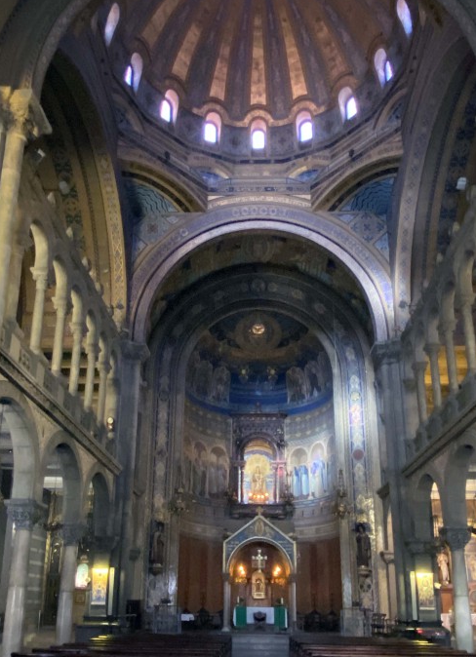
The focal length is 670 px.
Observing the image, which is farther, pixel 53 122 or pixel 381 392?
pixel 381 392

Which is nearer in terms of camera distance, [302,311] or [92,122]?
[92,122]

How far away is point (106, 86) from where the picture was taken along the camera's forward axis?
881 inches

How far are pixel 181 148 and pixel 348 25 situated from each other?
27.9 feet

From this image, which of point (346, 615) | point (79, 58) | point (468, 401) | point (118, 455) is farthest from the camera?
point (346, 615)

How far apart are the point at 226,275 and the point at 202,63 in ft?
30.7

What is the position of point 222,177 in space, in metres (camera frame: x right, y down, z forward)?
(-0.64, -6.36, 28.18)

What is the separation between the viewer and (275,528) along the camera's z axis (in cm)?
3112

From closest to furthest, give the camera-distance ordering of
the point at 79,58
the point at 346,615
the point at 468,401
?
the point at 468,401, the point at 79,58, the point at 346,615

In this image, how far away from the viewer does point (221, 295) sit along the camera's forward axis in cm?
3202

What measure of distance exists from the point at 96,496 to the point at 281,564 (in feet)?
46.0

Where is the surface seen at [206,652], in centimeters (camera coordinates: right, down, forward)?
(-55, 562, 1156)

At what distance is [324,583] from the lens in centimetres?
3030

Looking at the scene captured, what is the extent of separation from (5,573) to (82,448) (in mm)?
7953

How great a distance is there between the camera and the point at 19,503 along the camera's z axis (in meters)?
14.4

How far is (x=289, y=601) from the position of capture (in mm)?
31384

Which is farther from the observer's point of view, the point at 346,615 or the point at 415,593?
the point at 346,615

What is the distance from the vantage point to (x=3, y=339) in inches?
516

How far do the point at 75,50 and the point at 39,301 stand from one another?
26.1 ft

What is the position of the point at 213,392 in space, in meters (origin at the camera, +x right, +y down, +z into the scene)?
(-1.30, 3.35, 35.05)

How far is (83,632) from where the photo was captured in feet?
66.1

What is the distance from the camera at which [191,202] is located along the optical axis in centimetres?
2624

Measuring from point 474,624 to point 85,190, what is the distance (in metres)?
22.3
